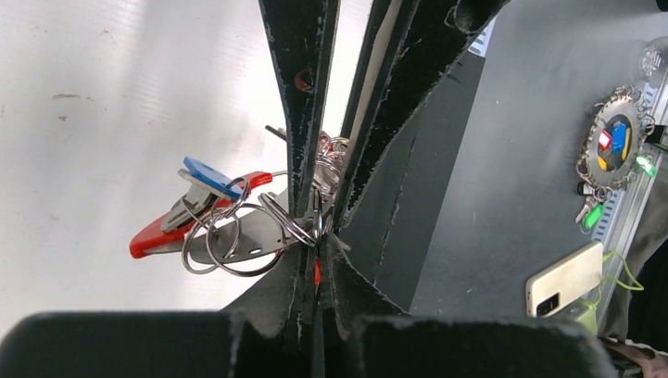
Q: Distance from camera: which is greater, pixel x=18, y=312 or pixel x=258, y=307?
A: pixel x=18, y=312
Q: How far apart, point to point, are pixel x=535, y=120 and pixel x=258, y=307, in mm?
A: 539 millimeters
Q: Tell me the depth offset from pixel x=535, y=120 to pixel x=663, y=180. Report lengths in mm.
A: 247 millimeters
